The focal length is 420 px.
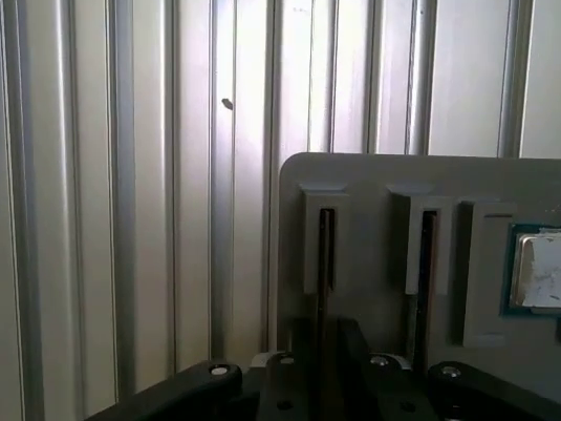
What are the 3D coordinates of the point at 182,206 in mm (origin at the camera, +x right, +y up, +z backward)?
(-40, 2, -171)

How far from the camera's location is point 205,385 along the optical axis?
3.88 inches

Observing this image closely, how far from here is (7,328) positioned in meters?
0.175

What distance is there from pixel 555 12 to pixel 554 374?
0.150 metres

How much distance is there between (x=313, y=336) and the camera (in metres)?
0.148

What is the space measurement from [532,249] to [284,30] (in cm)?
12.8

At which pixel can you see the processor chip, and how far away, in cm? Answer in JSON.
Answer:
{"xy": [553, 268], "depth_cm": 15.4}

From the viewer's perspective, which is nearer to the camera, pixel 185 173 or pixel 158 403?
pixel 158 403

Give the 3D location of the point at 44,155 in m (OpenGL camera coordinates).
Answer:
(-0.094, 0.022, -0.168)

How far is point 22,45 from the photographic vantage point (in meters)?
0.164

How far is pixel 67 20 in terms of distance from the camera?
16.3cm

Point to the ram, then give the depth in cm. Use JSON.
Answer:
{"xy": [325, 248], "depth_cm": 14.3}

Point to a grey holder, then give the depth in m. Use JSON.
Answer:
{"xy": [378, 176], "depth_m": 0.161}

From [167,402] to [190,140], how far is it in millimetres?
105

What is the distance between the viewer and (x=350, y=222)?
0.527 feet

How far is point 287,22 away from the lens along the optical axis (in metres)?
0.164

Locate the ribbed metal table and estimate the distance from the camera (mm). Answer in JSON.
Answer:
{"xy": [85, 171], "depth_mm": 169}

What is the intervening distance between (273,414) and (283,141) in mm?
109

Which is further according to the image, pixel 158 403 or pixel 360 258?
pixel 360 258

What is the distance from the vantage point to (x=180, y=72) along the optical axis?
0.542ft
